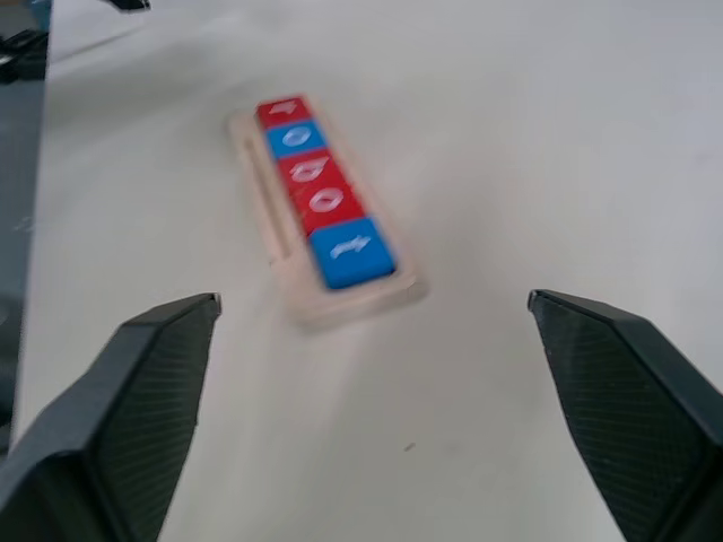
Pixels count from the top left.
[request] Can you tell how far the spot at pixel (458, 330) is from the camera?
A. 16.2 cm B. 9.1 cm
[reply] A
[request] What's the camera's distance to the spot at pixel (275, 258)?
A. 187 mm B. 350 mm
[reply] A
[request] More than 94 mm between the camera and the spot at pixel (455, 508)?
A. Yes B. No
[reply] A
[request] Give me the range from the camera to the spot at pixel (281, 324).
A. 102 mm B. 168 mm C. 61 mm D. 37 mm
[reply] B
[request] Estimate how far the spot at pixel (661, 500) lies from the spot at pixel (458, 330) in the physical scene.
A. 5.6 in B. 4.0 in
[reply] B
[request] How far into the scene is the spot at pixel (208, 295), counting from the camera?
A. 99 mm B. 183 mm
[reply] A
